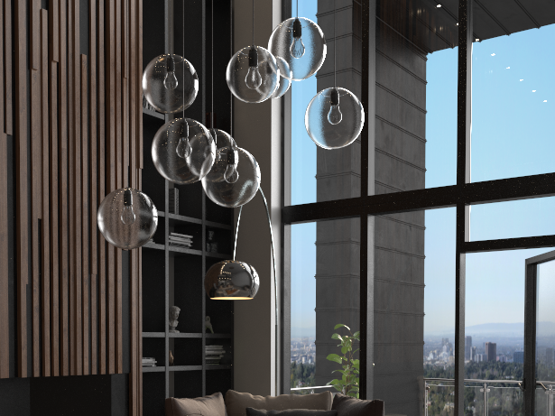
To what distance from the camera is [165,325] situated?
6.64 m

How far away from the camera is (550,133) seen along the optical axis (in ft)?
21.1

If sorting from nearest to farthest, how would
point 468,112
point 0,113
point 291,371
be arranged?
point 0,113
point 468,112
point 291,371

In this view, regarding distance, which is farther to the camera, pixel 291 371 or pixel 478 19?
pixel 291 371

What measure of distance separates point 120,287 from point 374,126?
272 cm

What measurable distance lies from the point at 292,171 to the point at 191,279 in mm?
1412

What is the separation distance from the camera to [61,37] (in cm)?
582

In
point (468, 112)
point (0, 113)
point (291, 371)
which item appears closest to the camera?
point (0, 113)

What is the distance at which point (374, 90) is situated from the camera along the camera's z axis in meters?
7.33

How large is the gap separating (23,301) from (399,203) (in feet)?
10.8

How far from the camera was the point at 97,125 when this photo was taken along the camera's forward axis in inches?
238

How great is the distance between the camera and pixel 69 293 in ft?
18.3

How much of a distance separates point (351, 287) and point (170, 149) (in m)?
4.46

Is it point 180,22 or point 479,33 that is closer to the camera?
point 479,33

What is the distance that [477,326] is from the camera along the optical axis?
78.9 ft

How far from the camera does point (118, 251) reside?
6027 mm

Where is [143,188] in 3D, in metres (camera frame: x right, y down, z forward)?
(-1.17, -0.17, 6.98)

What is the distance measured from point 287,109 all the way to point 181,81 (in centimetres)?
440

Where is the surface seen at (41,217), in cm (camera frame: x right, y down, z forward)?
(-162, 6, 545)

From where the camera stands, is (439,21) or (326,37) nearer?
(439,21)

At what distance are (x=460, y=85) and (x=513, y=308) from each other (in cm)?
1816

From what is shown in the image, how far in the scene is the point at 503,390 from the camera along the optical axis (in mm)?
10817

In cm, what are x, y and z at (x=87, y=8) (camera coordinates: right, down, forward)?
(-139, -143, 611)
